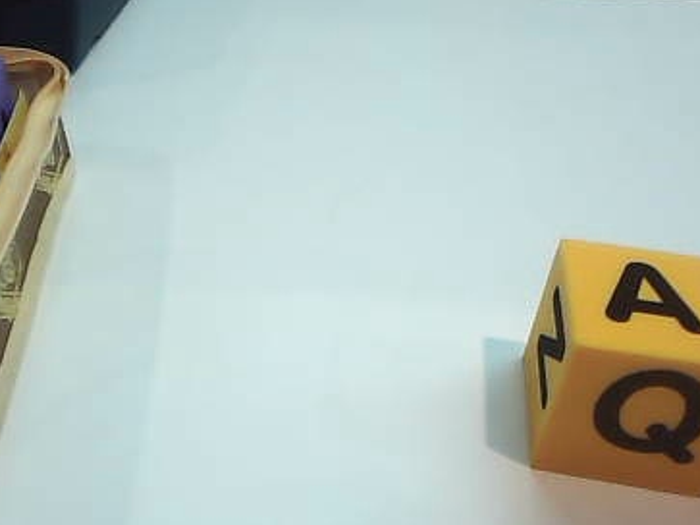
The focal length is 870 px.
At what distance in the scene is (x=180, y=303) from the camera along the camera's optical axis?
30.9 cm

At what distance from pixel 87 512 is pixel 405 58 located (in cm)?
32.6

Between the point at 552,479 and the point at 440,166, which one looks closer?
the point at 552,479

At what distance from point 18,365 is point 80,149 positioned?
137 millimetres

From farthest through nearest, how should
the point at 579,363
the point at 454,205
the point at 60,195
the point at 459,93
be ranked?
the point at 459,93 > the point at 454,205 > the point at 60,195 > the point at 579,363

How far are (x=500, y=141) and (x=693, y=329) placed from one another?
0.641ft

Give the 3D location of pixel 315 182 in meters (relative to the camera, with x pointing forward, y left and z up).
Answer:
(0.380, 0.015, 0.035)

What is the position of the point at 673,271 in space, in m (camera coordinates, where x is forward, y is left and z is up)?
(0.265, -0.095, -0.003)

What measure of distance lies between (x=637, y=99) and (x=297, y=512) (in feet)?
1.055

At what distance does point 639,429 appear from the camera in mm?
251

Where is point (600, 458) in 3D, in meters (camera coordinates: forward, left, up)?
(0.259, -0.072, -0.057)

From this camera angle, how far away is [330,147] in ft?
1.327

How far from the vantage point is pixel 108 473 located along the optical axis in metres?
0.247

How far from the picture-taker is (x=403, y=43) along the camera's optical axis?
504 millimetres

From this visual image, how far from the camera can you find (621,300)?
252 millimetres

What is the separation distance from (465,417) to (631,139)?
0.706ft

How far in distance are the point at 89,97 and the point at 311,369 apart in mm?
210

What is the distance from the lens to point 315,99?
0.442 metres

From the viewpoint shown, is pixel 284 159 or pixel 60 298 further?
pixel 284 159

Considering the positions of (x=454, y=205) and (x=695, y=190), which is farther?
(x=695, y=190)

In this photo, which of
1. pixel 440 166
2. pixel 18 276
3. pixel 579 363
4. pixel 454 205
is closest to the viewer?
pixel 579 363

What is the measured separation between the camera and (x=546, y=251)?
14.00 inches

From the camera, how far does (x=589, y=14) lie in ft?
1.851
